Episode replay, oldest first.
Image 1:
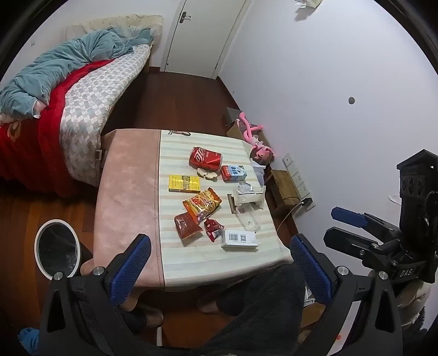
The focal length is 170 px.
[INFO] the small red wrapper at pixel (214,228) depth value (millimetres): 460
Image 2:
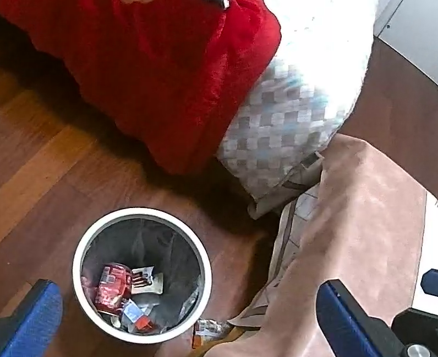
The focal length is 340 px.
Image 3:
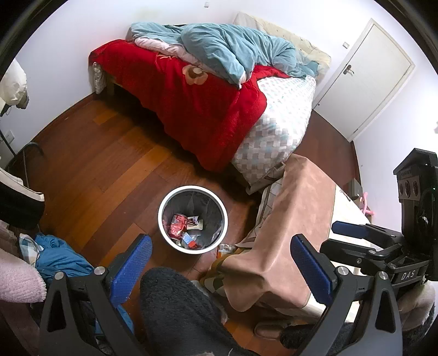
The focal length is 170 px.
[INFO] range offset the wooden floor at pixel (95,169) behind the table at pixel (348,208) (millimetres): 170
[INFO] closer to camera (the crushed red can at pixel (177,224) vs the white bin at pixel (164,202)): white bin
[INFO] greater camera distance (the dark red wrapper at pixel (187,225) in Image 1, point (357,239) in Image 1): dark red wrapper at pixel (187,225) in Image 1
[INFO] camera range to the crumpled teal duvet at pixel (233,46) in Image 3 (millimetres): 545
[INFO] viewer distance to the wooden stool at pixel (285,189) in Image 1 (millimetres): 1068
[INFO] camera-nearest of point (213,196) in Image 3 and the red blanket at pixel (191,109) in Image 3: point (213,196) in Image 3
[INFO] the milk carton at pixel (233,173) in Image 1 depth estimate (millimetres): 595
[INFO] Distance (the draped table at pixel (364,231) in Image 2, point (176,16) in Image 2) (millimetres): 581
